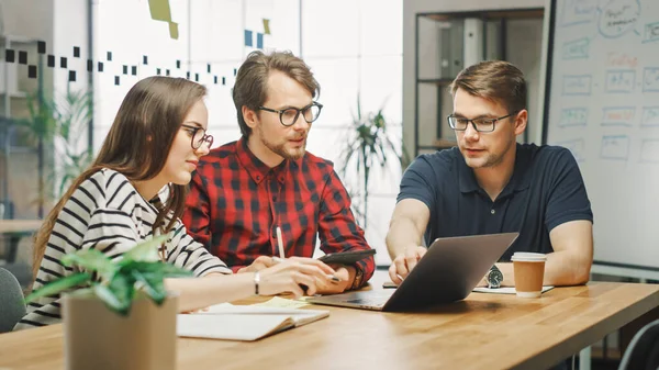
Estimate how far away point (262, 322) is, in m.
1.53
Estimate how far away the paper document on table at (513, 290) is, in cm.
211.9
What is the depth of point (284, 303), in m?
1.85
